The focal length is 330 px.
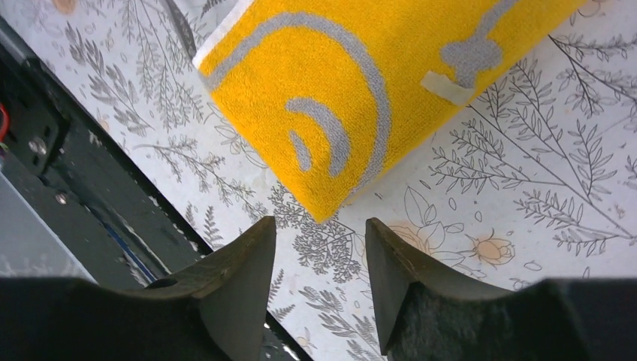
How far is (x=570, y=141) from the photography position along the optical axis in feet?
0.53

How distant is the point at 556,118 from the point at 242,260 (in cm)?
16.5

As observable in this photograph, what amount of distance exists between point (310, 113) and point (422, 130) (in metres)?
0.06

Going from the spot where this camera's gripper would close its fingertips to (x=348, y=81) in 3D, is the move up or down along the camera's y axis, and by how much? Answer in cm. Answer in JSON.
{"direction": "up", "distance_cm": 7.2}

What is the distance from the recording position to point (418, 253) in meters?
0.10

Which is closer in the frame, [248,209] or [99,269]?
[248,209]

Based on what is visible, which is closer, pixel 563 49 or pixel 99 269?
pixel 563 49

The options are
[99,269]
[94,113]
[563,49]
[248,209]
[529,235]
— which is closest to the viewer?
[563,49]

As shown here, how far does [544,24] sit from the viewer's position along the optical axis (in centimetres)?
13.7

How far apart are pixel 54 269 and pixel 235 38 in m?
0.32

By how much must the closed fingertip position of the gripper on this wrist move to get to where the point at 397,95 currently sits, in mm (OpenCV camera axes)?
(40, -63, 19)

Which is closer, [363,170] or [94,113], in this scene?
[363,170]

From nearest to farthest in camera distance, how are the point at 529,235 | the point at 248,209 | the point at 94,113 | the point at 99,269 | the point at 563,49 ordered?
the point at 563,49 < the point at 529,235 < the point at 248,209 < the point at 94,113 < the point at 99,269

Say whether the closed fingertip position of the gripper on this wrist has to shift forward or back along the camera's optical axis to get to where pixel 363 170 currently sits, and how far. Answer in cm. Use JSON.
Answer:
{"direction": "forward", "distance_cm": 2.9}

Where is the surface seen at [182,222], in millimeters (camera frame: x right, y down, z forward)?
(-112, 31, 262)

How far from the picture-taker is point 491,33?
0.14m

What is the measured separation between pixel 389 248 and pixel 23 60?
1.183ft

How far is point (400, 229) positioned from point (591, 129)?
108 mm

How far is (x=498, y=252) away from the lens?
0.18m

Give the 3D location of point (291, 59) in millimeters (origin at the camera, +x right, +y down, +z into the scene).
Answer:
(-17, -70, 183)

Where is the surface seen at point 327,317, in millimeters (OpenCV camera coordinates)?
(4, 95, 232)

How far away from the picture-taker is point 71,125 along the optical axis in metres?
0.28

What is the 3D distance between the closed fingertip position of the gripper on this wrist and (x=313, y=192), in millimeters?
45

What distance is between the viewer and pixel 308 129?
0.19 m

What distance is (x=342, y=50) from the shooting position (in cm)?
17.3

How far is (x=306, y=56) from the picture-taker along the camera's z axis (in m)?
0.18

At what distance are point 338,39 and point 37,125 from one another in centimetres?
28.0
